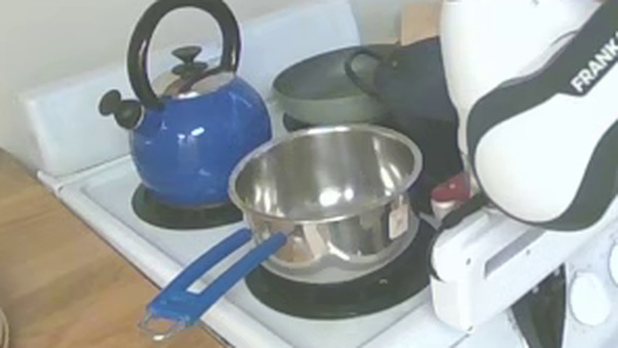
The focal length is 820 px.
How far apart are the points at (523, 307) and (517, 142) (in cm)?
26.3
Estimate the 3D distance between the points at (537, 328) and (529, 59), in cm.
24.8
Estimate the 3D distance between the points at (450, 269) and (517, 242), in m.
0.067
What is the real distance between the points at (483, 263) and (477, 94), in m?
0.132
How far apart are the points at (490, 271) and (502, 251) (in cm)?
2.0
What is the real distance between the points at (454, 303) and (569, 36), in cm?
21.6
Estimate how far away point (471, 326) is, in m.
0.613
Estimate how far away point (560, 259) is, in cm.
66.8
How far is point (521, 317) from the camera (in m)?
0.688
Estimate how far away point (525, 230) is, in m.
0.638
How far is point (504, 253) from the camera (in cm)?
62.7
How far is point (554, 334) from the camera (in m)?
0.693
